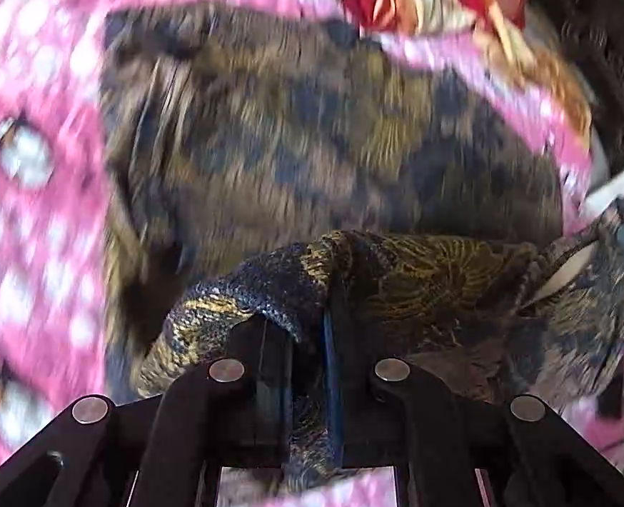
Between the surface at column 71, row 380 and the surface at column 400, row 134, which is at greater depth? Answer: surface at column 400, row 134
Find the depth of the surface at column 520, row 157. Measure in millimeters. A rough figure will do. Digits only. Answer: 404
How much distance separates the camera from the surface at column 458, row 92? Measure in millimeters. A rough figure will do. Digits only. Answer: 379
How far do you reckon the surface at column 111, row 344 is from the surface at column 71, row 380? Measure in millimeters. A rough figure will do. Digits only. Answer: 29
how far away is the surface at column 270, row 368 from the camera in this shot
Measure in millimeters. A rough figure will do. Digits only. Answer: 88
